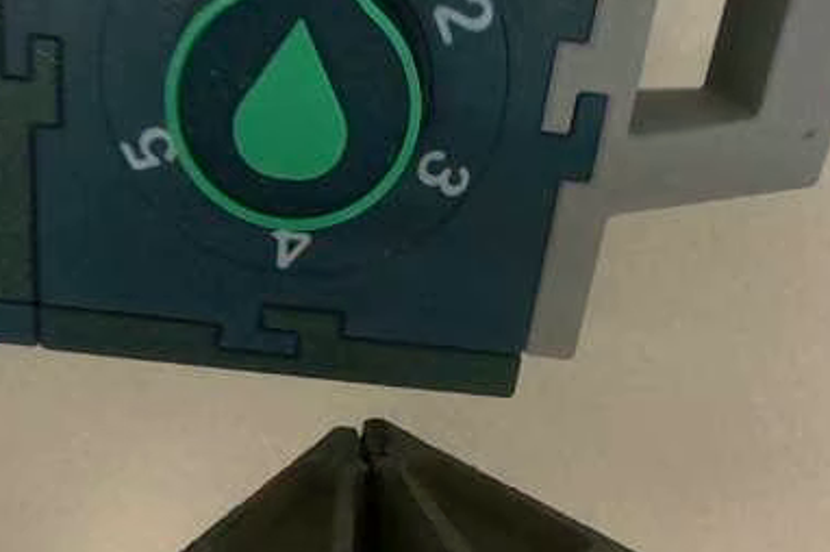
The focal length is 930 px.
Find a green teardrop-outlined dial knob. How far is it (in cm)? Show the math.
Pixel: (292, 66)
Edges: (169, 60), (378, 2)
Span in pixels = sqrt((378 - 169)**2 + (60 - 2)**2) = 217 px
True span ~ 3.4 cm
Distance = focal length * true span / span in pixels = 930 * 3.4 / 217 = 14.6 cm
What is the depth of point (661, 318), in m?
0.276
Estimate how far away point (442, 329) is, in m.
0.185
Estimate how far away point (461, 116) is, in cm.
16.7
